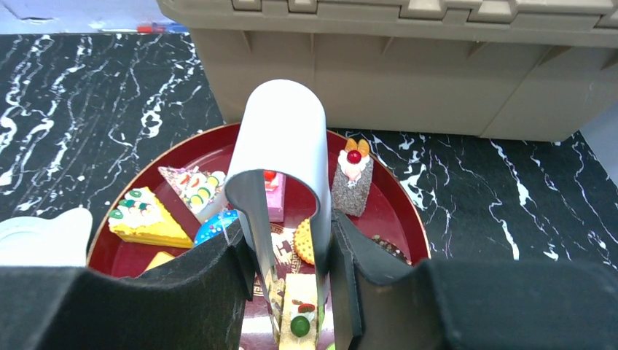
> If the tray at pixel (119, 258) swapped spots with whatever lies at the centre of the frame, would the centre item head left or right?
left
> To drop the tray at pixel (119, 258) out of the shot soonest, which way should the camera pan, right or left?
right
